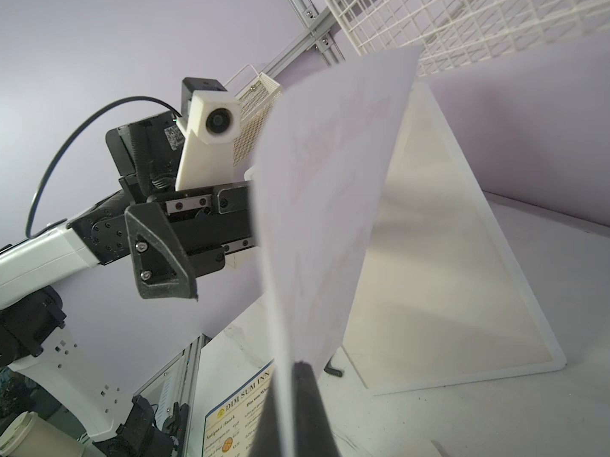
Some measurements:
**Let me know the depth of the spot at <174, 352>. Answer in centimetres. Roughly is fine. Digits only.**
86

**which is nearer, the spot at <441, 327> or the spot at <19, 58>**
spot at <441, 327>

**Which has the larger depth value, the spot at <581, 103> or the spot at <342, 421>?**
spot at <342, 421>

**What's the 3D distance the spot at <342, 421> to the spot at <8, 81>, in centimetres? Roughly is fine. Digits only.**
87

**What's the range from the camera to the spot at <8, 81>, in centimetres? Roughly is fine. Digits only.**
55

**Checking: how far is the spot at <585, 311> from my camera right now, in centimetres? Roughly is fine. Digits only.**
32

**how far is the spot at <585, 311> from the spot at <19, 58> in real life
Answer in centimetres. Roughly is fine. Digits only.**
100

